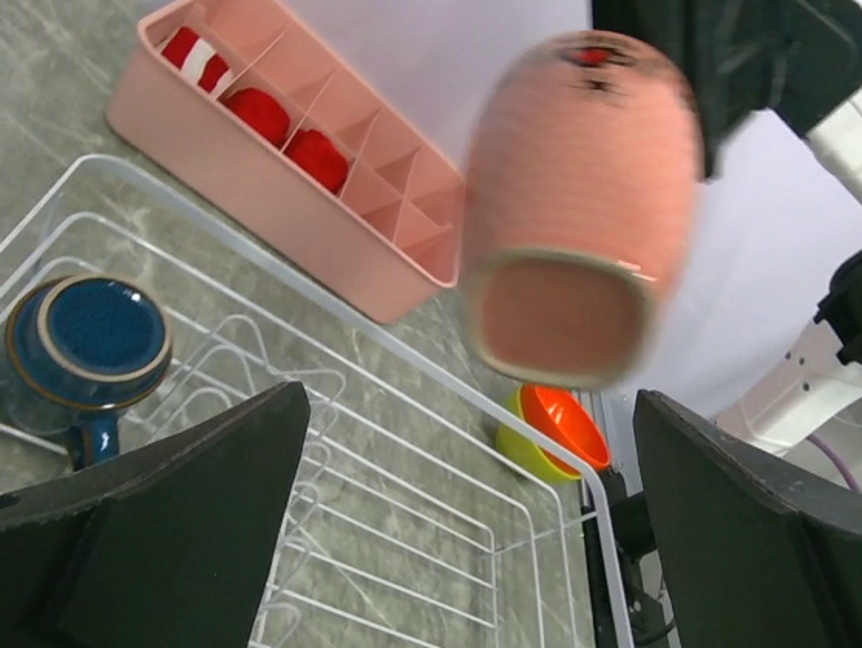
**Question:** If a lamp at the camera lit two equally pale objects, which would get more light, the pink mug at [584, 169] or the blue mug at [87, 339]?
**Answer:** the pink mug

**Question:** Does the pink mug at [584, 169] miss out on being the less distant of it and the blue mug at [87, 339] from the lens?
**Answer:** no

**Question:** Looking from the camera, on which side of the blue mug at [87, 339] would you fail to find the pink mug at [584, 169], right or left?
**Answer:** left

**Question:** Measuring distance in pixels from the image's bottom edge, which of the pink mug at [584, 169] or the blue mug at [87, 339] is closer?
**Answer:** the blue mug

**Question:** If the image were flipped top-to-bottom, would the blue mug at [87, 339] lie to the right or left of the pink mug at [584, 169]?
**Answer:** left

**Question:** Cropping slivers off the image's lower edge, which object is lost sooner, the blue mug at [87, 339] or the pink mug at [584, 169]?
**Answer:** the blue mug

